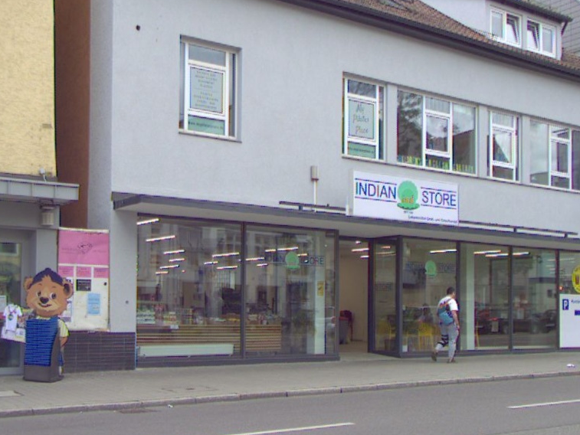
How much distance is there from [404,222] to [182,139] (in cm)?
591

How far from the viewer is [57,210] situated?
16.1 metres

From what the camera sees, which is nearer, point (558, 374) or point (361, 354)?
point (558, 374)

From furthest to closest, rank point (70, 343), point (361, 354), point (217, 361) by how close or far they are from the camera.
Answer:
point (361, 354) > point (217, 361) > point (70, 343)

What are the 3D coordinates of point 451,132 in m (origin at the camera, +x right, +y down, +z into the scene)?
(4.89, -2.49, 24.88)

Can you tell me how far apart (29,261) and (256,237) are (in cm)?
1092

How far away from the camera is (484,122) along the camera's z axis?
22174 millimetres

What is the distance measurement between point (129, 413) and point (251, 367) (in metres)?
5.50

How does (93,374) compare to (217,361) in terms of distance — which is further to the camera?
(217,361)

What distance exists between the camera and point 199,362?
15.0 m

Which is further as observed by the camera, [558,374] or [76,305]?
[558,374]

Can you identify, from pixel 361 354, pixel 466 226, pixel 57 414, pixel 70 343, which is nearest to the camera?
pixel 57 414

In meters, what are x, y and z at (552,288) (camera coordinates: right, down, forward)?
(7.61, 2.07, 23.77)

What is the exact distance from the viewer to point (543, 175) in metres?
23.8

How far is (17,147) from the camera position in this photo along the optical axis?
13.3m

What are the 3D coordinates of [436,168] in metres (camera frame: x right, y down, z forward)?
(3.68, -1.18, 20.53)

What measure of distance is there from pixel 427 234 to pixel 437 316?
350 centimetres

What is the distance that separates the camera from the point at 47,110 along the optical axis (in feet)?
45.1

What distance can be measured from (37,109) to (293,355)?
7572mm

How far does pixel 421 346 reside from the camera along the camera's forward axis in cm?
1833

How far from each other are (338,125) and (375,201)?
2.16 m

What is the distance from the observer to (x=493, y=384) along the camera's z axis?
538 inches

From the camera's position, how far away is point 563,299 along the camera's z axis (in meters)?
24.0
